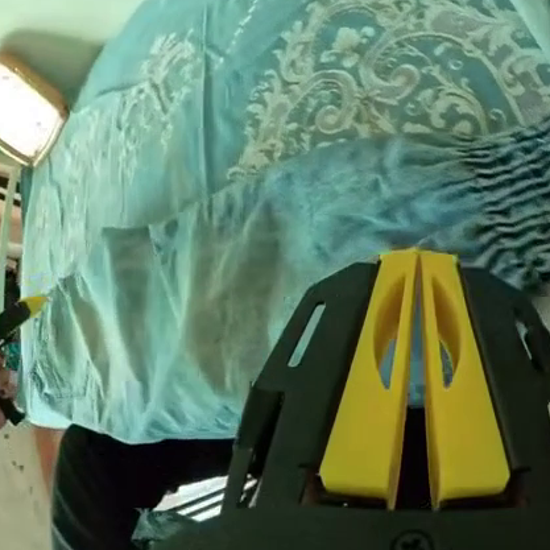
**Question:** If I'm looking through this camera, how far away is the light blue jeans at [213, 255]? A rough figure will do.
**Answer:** Approximately 16 inches

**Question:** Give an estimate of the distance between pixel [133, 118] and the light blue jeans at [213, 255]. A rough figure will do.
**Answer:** Approximately 20 inches

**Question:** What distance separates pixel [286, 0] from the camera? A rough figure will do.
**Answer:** Approximately 17 inches

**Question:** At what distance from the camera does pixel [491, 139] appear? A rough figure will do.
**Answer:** Approximately 8 inches

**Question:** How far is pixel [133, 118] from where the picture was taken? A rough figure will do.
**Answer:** Approximately 29 inches

